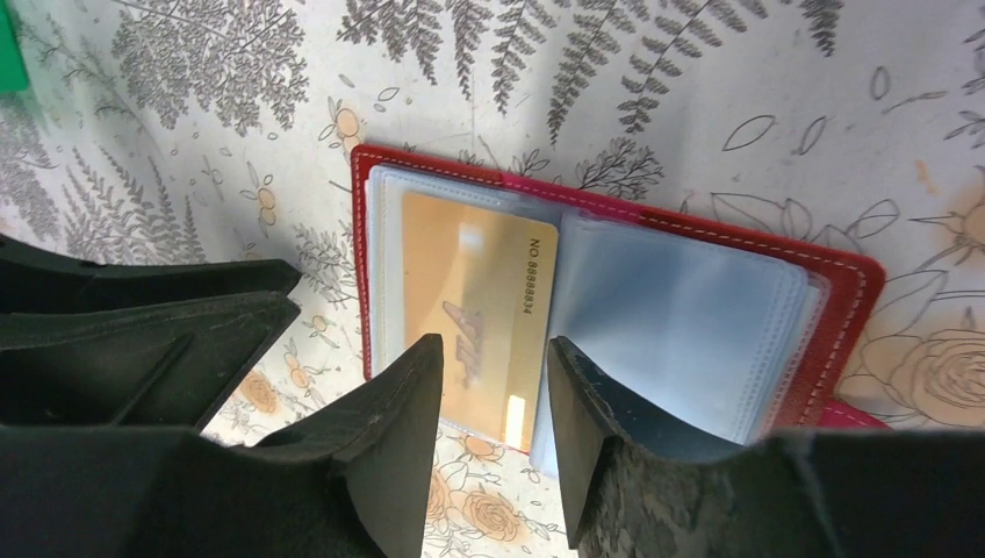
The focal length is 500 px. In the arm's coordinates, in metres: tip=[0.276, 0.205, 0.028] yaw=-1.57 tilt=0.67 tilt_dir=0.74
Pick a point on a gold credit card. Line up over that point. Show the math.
Gold credit card: at (480, 252)
Where the gripper would land: (531, 312)
Gap right in the picture ≈ -0.018 m
Gap up in the picture ≈ 0.019 m
Picture right, in the arm's axes = (cos(yaw), sin(yaw)) = (cos(-1.57), sin(-1.57)) = (0.001, -1.000)
Picture up, in the arm's axes = (-sin(yaw), cos(yaw)) = (1.000, 0.001)
Move = gap right * picture right + gap up * picture up = -0.018 * (0.001, -1.000) + 0.019 * (1.000, 0.001) = (0.019, 0.018) m
New position = tip + move = (0.276, 0.205) + (0.019, 0.018) = (0.295, 0.223) m
Length of the move = sqrt(0.019^2 + 0.018^2) = 0.026 m
Lined up before the move (within 0.02 m)? 0.026 >= 0.02, so no
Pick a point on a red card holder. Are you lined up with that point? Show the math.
Red card holder: at (853, 273)
Where the gripper would land: (531, 312)
Gap right in the picture ≈ 0.086 m
Gap up in the picture ≈ 0.029 m
Picture right, in the arm's axes = (cos(yaw), sin(yaw)) = (cos(-1.57), sin(-1.57)) = (0.001, -1.000)
Picture up, in the arm's axes = (-sin(yaw), cos(yaw)) = (1.000, 0.001)
Move = gap right * picture right + gap up * picture up = 0.086 * (0.001, -1.000) + 0.029 * (1.000, 0.001) = (0.029, -0.086) m
New position = tip + move = (0.276, 0.205) + (0.029, -0.086) = (0.305, 0.119) m
Length of the move = sqrt(0.029^2 + (-0.086)^2) = 0.091 m
Lined up (within 0.02 m)? 0.091 >= 0.02, so no
